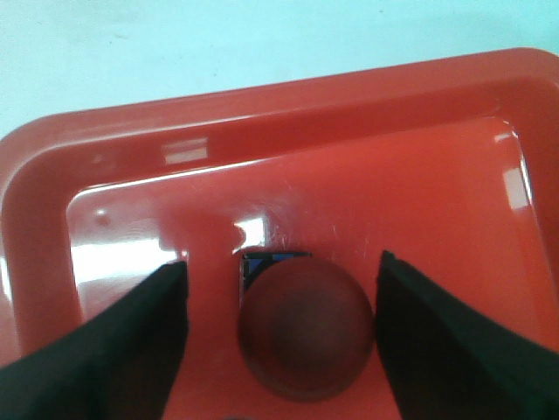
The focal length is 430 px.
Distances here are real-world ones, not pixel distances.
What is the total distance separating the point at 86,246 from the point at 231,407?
0.091 m

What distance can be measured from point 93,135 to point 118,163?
0.68 inches

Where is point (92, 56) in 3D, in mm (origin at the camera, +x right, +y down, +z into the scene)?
(-83, -59, 192)

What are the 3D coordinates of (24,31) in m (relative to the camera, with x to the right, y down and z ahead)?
(-0.112, -0.070, 0.189)

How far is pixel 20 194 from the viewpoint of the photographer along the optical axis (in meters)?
0.158

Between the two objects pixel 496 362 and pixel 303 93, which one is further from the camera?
pixel 303 93

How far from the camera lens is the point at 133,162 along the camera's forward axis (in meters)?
0.175

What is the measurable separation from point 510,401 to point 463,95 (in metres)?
0.156

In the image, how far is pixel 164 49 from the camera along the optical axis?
7.78 inches

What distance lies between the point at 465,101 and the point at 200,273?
143 millimetres

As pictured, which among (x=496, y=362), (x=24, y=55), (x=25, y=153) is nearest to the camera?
(x=496, y=362)

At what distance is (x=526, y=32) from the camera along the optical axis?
0.747ft

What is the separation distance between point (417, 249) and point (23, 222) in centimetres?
16.7

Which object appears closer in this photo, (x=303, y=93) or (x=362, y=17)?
(x=303, y=93)

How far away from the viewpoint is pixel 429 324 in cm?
8.9

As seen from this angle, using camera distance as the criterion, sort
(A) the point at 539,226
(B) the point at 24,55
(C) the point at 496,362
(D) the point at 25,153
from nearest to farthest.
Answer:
(C) the point at 496,362, (D) the point at 25,153, (B) the point at 24,55, (A) the point at 539,226

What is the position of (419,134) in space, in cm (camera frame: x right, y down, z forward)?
(6.8, -2.7, 21.0)

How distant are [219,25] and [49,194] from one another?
0.348 feet

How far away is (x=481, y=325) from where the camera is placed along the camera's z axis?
8.2 centimetres

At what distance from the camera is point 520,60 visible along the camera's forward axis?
192 mm

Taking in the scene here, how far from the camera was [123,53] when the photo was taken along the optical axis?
7.65 inches

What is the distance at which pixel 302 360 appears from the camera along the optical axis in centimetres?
10.5

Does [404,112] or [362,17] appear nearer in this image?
[404,112]
